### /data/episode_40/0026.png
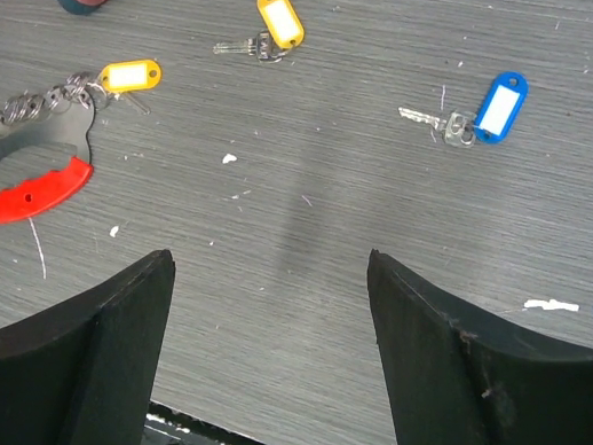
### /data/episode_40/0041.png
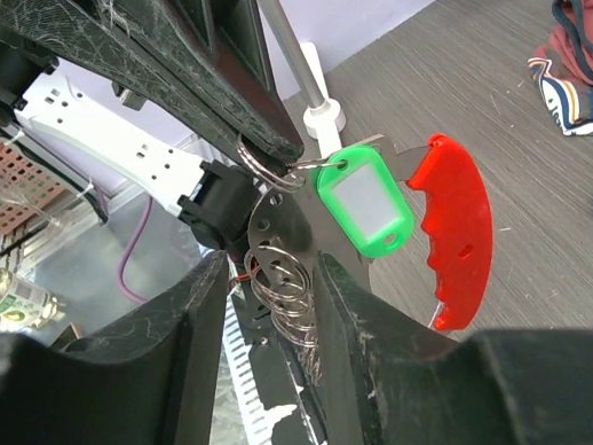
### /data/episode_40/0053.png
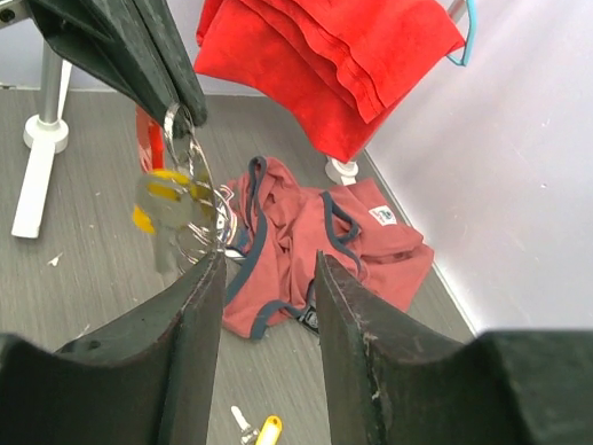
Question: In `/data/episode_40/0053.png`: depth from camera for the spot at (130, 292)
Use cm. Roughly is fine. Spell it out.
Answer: Fifty-seven centimetres.

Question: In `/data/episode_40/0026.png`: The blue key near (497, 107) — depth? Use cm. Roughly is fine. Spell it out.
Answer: Twenty-nine centimetres.

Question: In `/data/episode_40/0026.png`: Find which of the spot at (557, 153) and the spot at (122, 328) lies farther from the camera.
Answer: The spot at (557, 153).

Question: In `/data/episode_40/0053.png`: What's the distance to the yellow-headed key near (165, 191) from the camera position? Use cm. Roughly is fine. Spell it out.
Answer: Seventeen centimetres.

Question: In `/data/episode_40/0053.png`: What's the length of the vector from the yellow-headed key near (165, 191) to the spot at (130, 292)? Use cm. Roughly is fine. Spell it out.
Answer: Forty-four centimetres.

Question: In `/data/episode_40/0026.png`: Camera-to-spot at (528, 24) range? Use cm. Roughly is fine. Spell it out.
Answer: Twenty-nine centimetres.

